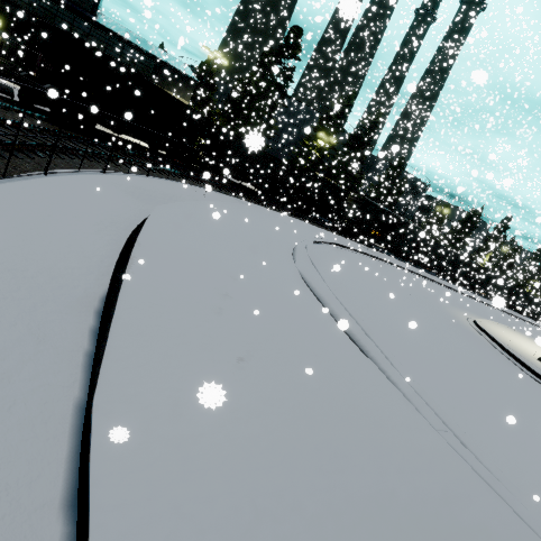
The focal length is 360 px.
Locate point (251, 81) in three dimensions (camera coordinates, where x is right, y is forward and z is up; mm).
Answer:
(-2115, 44384, 23644)

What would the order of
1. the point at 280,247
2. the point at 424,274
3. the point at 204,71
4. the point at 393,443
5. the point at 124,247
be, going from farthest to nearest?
the point at 204,71, the point at 424,274, the point at 280,247, the point at 124,247, the point at 393,443

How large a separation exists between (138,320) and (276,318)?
2.95 meters

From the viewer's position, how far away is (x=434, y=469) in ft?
15.3

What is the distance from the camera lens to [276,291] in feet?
29.4

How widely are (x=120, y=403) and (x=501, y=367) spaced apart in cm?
1485

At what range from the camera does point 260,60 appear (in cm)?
4766

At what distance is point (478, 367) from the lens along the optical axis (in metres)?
12.0

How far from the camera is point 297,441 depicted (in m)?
4.06

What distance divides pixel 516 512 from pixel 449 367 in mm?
6348

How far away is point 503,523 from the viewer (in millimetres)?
4198

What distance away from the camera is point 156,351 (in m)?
4.49

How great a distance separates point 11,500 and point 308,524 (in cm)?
221

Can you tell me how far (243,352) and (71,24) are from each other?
37.6 m

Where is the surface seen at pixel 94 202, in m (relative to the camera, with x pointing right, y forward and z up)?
(-4.55, 9.87, 1.81)

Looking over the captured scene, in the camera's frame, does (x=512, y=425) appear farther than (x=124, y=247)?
Yes

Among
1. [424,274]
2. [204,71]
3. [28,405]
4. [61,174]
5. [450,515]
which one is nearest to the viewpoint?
[28,405]

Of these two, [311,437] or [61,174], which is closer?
[311,437]

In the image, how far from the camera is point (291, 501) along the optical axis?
10.7ft

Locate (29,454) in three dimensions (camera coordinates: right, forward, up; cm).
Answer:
(-186, 307, -143)

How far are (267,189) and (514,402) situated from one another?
101 ft

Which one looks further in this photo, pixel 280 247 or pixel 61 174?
pixel 280 247

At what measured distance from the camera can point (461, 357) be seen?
12279 mm
